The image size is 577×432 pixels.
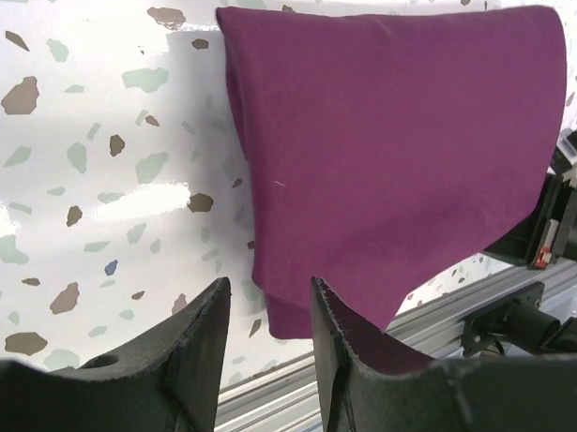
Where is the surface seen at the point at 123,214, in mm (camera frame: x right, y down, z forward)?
(-104, -1, 229)

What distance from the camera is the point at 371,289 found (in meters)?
0.270

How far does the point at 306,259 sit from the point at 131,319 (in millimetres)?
128

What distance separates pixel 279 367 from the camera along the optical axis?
0.340m

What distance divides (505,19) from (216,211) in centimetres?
27.3

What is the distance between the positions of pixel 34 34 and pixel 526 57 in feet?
1.151

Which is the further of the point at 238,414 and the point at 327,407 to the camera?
the point at 238,414

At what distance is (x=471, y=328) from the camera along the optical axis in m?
0.501

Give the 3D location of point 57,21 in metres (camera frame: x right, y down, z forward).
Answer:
(-0.117, -0.099, 0.186)

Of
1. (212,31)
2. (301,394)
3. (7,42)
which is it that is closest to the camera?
(7,42)

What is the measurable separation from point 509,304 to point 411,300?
22.2cm

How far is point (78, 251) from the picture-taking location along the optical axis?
221mm

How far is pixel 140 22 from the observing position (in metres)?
0.205

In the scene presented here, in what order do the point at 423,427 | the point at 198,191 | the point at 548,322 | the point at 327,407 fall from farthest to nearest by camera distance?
1. the point at 548,322
2. the point at 198,191
3. the point at 327,407
4. the point at 423,427

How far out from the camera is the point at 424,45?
23.8 cm

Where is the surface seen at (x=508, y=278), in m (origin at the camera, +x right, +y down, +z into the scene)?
(0.330, 0.094, 0.539)

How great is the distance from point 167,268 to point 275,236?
9.1 centimetres

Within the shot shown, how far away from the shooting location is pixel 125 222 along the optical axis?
23.1 centimetres

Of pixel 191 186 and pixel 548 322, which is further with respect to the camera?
pixel 548 322

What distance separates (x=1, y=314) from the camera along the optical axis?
209 millimetres

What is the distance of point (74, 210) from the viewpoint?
0.214 m

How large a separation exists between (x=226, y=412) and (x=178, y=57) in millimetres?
290

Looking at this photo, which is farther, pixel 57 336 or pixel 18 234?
pixel 57 336
